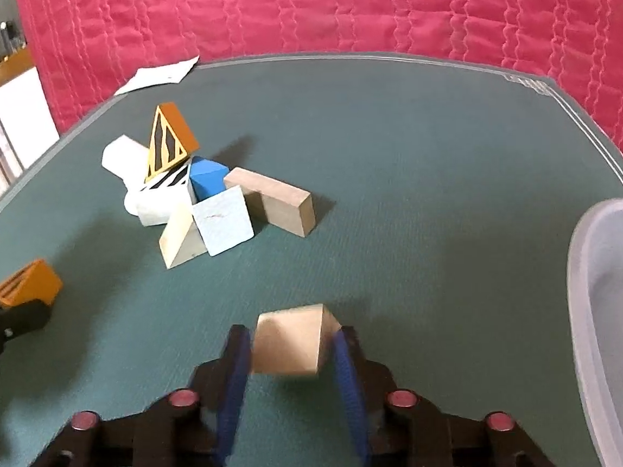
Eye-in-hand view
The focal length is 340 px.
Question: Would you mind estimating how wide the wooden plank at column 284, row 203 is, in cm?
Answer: Width-wise, the wooden plank at column 284, row 203 comes in at 2.3 cm.

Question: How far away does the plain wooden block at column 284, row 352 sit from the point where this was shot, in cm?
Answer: The plain wooden block at column 284, row 352 has a depth from the camera of 12.1 cm.

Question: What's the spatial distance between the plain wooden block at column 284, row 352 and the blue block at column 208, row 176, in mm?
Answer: Straight-line distance, the plain wooden block at column 284, row 352 to the blue block at column 208, row 176: 141 mm.

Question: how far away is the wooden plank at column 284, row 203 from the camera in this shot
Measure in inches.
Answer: The wooden plank at column 284, row 203 appears at a camera distance of 7.6 in.

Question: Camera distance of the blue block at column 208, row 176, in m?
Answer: Measured from the camera, the blue block at column 208, row 176 is 0.218 m away.

